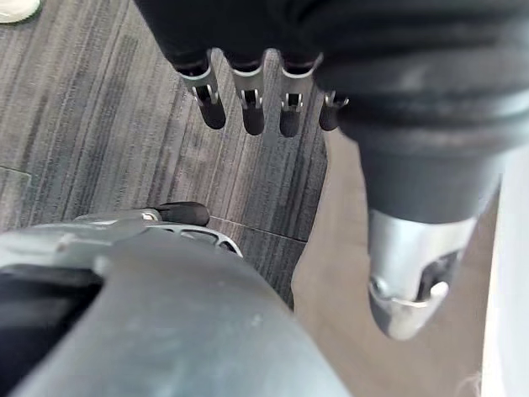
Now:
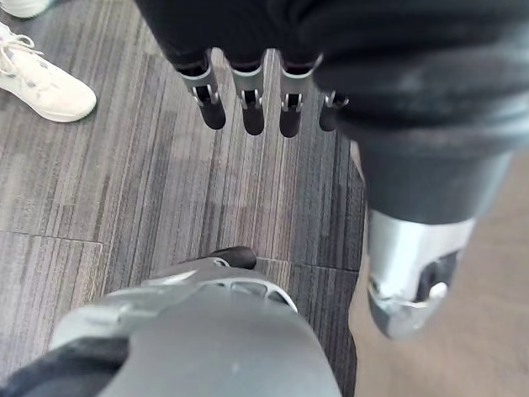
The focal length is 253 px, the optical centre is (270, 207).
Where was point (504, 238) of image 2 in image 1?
hidden
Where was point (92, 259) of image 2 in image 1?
[18, 191]
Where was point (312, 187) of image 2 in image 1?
[277, 153]
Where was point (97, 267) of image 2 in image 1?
[24, 201]
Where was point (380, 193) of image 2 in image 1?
on the gripper
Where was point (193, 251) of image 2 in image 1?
[140, 200]
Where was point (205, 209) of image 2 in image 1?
[159, 157]
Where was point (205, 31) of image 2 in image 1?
on the gripper
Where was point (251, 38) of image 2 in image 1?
on the gripper
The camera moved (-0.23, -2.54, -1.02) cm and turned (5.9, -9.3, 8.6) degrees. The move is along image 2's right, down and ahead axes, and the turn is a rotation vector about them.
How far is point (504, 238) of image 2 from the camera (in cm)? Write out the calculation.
In image 1: hidden, so can't triangulate
Depth by eye ≈ 20.0 cm
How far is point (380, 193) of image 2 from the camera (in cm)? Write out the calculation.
In image 1: it moves with the camera, so can't triangulate
Depth by eye ≈ 6.0 cm
